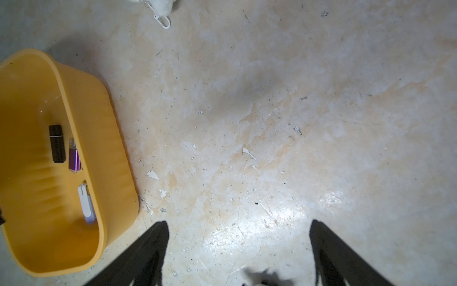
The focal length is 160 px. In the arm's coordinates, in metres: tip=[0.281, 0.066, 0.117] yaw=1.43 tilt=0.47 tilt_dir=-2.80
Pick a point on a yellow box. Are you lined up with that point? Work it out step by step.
Yellow box: pixel (50, 93)
Where the gripper would land: (252, 179)
Gap right in the picture: about -0.320 m
Gap up in the picture: about 0.111 m
Picture right, in the arm's axes = (cos(yaw), sin(yaw)) = (cos(1.43), sin(1.43)) = (0.140, 0.990)
Picture up, in the arm's axes = (-sin(yaw), cos(yaw)) = (-0.990, 0.140)
Move = gap right * picture right + gap up * picture up = -0.320 * (0.140, 0.990) + 0.111 * (-0.990, 0.140) = (-0.155, -0.301) m
Target = tip + move = (0.281, 0.066) + (-0.155, -0.301) = (0.126, -0.235) m
Length of the move = sqrt((-0.155)^2 + (-0.301)^2) = 0.339 m
Lined up (within 0.02 m)? 0.339 >= 0.02, so no
